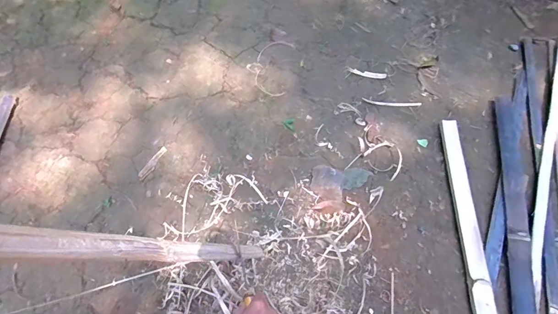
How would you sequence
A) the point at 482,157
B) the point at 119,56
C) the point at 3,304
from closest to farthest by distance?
the point at 3,304
the point at 482,157
the point at 119,56

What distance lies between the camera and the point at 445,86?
105.6 cm

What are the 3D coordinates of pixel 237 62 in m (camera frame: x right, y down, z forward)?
(-0.121, -0.273, 1.051)

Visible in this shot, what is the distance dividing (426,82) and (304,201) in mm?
534

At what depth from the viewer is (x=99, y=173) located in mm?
858

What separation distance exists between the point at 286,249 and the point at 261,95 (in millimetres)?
435

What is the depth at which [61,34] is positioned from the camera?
1.07 metres

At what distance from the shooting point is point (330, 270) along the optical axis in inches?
30.16

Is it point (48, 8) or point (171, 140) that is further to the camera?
point (48, 8)

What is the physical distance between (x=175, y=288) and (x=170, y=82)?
1.830 ft

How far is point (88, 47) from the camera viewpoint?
105.9 cm

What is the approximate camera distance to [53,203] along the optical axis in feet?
2.66

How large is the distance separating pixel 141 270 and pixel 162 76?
53.5cm

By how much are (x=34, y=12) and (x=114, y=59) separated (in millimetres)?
322

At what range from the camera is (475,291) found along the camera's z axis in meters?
0.75

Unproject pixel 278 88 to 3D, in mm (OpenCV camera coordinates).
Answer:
(-2, -192, 1023)

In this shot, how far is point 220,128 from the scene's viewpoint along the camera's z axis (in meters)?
0.94

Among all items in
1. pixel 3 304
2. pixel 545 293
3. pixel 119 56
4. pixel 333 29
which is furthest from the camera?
pixel 333 29

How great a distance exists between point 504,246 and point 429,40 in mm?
678

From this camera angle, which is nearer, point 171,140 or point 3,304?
point 3,304

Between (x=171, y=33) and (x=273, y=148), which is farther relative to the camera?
(x=171, y=33)

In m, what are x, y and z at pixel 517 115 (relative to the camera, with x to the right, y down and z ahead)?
(0.669, -0.118, 1.023)

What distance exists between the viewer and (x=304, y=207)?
0.83m
